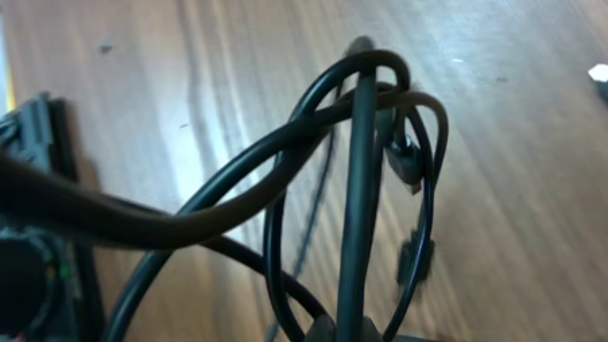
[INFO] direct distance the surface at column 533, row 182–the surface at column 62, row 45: 39 centimeters.
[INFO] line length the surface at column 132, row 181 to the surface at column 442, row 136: 23 centimeters.
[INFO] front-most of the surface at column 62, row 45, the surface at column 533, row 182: The surface at column 533, row 182.
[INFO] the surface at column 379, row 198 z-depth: 25 centimeters.
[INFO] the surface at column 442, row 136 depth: 22 centimeters.
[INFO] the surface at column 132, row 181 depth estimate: 33 centimeters.
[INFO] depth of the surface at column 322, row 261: 26 centimeters.
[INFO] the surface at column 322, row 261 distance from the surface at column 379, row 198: 5 centimeters.
